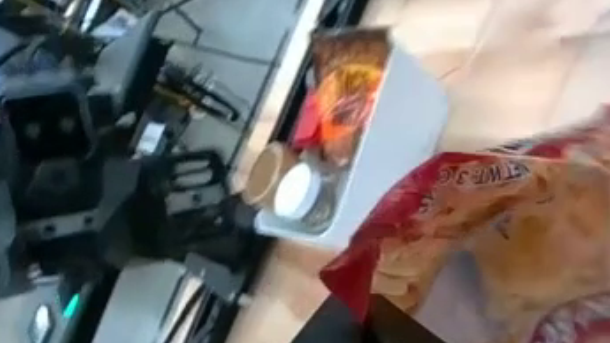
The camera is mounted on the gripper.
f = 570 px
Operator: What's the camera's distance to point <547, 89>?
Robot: I'd estimate 45.7 cm.
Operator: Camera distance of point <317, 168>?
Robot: The camera is 53.2 cm from point <317, 168>.
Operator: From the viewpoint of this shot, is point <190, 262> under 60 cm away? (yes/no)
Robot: No
